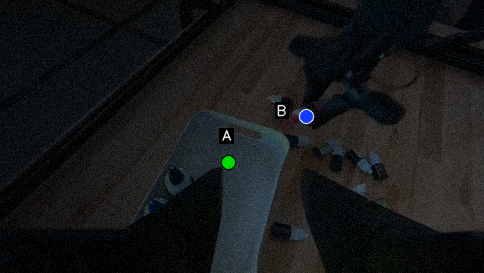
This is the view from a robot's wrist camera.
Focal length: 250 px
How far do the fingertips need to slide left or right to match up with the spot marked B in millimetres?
right by 83
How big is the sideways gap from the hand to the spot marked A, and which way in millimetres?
left by 37
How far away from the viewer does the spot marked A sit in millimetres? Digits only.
391
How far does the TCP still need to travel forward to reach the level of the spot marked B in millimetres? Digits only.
262
